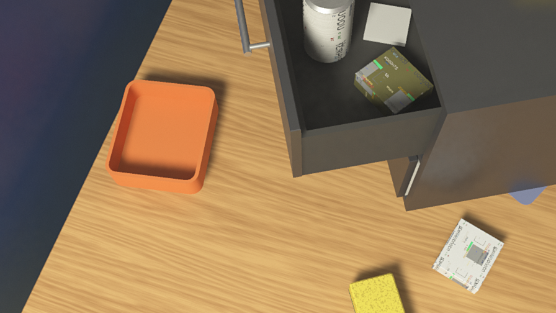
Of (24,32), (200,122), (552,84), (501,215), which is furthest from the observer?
(200,122)

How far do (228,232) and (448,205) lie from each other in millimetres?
342

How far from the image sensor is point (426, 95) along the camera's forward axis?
0.860 meters

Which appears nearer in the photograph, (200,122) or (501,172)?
(501,172)

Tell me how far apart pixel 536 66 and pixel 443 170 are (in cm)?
19.5

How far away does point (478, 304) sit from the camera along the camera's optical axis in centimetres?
92.9

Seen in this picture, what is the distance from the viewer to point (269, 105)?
3.525 ft

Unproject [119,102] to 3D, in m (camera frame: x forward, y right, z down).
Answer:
(1.234, -0.304, -0.103)

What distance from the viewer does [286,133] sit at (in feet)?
2.595

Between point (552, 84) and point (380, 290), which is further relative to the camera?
point (380, 290)

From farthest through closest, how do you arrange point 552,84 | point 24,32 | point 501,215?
point 501,215, point 24,32, point 552,84

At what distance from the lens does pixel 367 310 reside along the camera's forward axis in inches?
35.36

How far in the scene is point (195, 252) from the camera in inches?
38.54

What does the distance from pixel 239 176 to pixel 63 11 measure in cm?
36.4

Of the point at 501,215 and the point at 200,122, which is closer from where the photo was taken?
the point at 501,215

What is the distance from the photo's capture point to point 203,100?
3.528 ft

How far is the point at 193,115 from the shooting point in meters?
1.070

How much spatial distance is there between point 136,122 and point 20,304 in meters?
0.364

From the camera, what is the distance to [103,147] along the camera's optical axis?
1.057 m

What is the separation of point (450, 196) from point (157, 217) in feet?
1.474

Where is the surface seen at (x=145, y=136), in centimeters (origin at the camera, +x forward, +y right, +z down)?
(105.8, -21.8, -3.3)

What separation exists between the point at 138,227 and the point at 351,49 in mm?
422

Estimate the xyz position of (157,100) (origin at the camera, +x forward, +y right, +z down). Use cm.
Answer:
(108.4, -20.2, -9.3)
